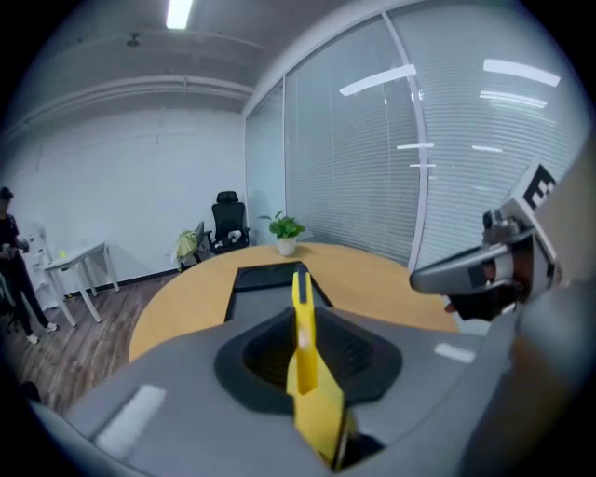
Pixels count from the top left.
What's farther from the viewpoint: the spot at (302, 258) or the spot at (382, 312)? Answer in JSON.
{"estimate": "spot at (302, 258)"}

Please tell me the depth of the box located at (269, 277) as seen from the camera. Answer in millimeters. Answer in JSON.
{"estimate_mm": 361}

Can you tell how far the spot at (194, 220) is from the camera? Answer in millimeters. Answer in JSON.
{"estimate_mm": 1884}

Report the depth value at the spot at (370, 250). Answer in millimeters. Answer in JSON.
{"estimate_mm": 784}

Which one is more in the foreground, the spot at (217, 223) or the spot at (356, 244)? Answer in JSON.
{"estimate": "spot at (356, 244)"}

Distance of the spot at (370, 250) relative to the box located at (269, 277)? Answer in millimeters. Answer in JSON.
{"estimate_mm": 654}

